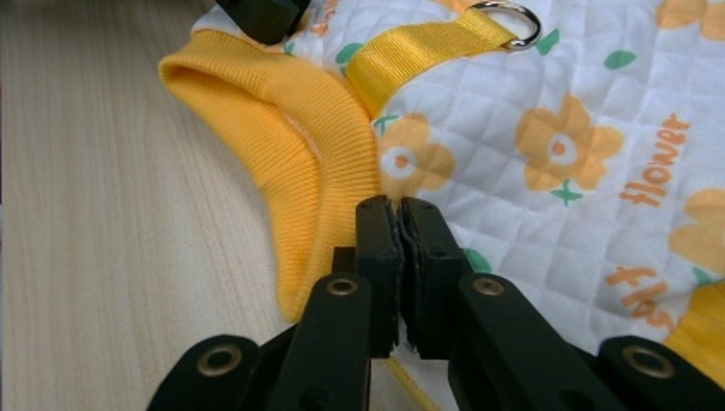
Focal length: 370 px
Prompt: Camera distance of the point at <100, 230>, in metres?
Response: 0.140

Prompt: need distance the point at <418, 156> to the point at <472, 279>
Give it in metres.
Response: 0.033

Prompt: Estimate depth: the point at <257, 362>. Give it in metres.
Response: 0.057

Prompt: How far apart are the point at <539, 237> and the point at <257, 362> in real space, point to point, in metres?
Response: 0.074

